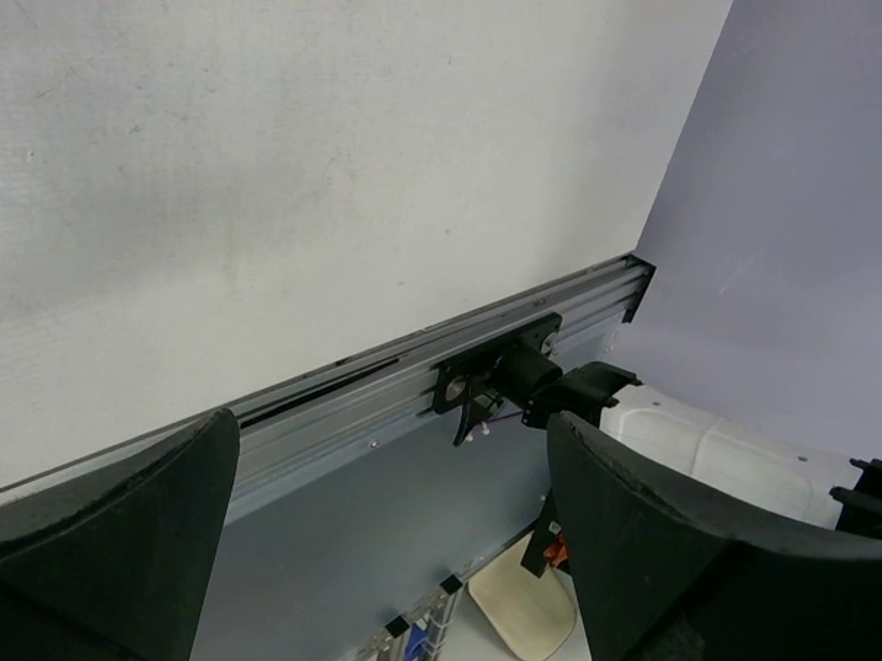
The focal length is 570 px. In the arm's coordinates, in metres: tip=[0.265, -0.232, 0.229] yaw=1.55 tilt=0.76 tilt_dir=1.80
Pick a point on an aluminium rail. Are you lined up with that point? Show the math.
Aluminium rail: at (346, 414)
Going straight down, the gripper lands at: (104, 170)
Offset right in the image ≈ 0.125 m
Offset up in the image ≈ -0.264 m
Image right, in the arm's axes = (cos(yaw), sin(yaw)) = (cos(1.55), sin(1.55)) = (0.021, 1.000)
Image up, in the arm's axes = (-sin(yaw), cos(yaw)) = (-1.000, 0.021)
Move = offset right · image right + offset up · image up = 0.125 · (0.021, 1.000) + (-0.264) · (-1.000, 0.021) = (0.267, 0.119) m
Target = tip + move = (0.265, -0.232) + (0.267, 0.119) = (0.532, -0.113) m
Distance to move = √(0.267² + 0.119²) = 0.292 m
Lined up (within 0.02 m)? 0.292 ≥ 0.02, so no
